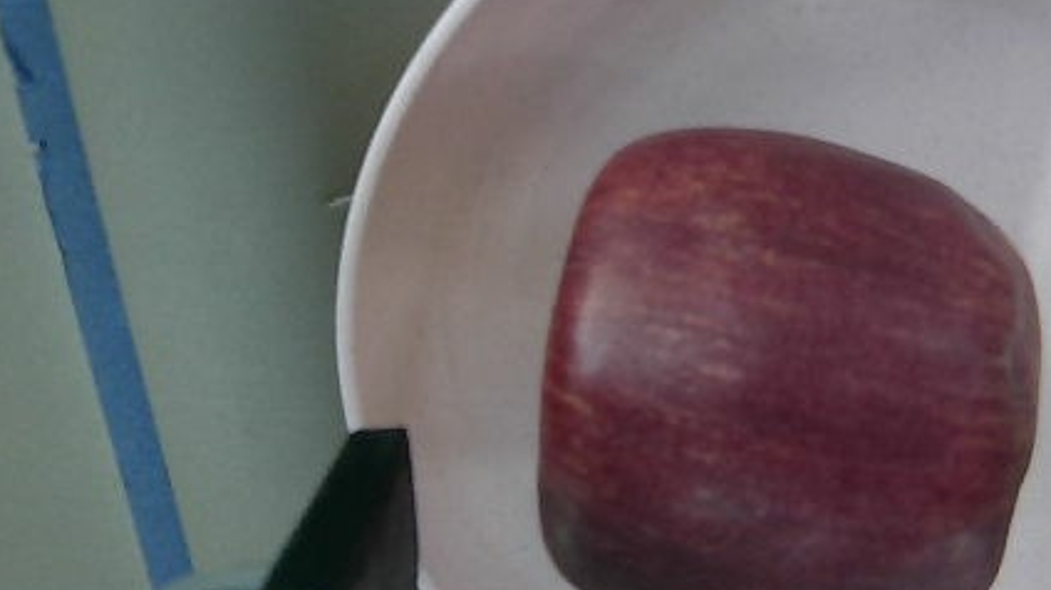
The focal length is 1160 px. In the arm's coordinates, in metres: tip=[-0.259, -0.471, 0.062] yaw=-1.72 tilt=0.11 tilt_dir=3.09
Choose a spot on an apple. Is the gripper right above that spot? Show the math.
Apple: pixel (791, 365)
Where the gripper would land: (750, 462)
Offset right in the picture: about 0.004 m
Offset up in the picture: about 0.020 m
Picture right, in the arm's axes = (cos(yaw), sin(yaw)) = (cos(-1.72), sin(-1.72)) = (-0.149, -0.989)
Picture up, in the arm's axes = (-sin(yaw), cos(yaw)) = (0.989, -0.149)
Move = offset right * picture right + offset up * picture up = 0.004 * (-0.149, -0.989) + 0.020 * (0.989, -0.149) = (0.019, -0.007) m
Target = tip + move = (-0.259, -0.471) + (0.019, -0.007) = (-0.240, -0.478) m
Distance to move = sqrt(0.019^2 + (-0.007)^2) = 0.02025 m
Lined up (within 0.02 m)? 0.02025 >= 0.02, so no
